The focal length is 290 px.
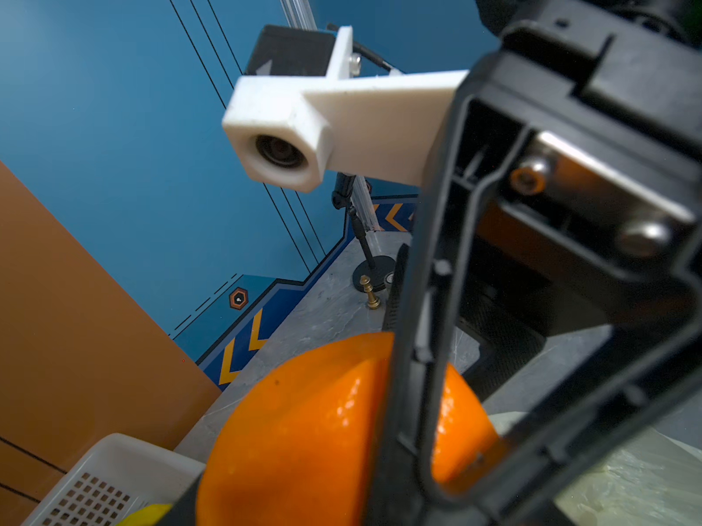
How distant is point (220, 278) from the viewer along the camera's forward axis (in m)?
0.617

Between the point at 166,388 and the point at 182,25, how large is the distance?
60.5cm

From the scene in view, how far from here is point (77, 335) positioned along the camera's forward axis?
0.455 metres

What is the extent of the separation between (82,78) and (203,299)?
36.3cm

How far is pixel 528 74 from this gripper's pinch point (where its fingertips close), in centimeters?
9.8

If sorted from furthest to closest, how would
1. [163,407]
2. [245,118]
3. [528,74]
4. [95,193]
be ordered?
[163,407] → [95,193] → [245,118] → [528,74]

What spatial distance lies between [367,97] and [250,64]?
44 millimetres

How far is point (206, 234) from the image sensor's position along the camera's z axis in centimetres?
59.1

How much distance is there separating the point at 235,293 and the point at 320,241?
10.72 inches

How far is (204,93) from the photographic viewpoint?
0.565m

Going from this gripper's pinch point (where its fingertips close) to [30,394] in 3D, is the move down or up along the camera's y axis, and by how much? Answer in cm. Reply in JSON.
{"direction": "down", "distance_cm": 11.7}

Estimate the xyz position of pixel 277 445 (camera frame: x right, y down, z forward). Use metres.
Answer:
(-0.015, 0.035, 0.062)

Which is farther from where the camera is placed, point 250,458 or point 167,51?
point 167,51

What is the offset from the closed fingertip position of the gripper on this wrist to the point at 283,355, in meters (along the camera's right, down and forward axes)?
(-0.147, 0.133, 0.540)

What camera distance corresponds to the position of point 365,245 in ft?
2.201

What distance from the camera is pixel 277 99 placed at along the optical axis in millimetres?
99

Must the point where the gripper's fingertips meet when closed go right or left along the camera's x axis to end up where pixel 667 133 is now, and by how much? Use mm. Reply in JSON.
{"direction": "right", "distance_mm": 52}

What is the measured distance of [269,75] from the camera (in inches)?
4.00

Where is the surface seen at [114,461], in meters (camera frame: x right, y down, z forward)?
(-0.358, 0.284, 0.473)

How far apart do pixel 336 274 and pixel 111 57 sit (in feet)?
1.841

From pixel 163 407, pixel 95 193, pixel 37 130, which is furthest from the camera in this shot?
pixel 163 407

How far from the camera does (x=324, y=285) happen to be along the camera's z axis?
77.4 cm

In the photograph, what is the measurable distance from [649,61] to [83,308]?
61.4 cm

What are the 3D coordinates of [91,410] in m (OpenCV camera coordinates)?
(-0.394, 0.212, 0.476)

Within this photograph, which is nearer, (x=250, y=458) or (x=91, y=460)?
(x=250, y=458)

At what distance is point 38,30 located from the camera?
40.1 centimetres

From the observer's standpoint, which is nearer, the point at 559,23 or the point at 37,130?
the point at 559,23
